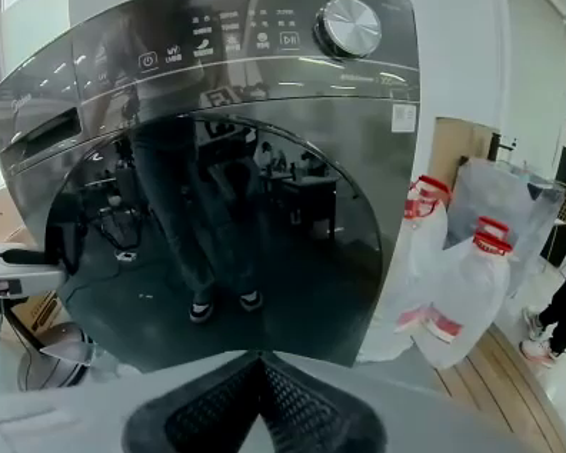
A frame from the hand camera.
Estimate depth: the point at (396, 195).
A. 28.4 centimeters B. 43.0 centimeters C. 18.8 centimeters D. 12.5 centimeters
A
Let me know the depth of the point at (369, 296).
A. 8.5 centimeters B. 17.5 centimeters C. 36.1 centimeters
C
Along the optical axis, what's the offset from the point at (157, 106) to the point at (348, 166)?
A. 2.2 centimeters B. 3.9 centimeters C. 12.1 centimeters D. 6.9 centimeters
D
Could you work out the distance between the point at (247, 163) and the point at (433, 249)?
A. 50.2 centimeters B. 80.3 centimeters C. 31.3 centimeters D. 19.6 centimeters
A
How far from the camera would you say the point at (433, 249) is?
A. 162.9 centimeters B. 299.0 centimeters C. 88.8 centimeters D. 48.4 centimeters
D
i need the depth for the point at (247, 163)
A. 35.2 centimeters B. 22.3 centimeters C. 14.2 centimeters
B
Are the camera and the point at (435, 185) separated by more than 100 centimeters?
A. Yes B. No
B
